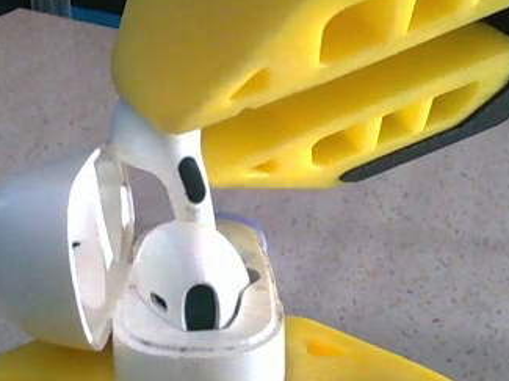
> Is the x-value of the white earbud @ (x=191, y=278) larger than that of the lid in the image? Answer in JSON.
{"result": "yes"}
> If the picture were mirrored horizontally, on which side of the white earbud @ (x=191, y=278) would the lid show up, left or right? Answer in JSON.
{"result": "right"}
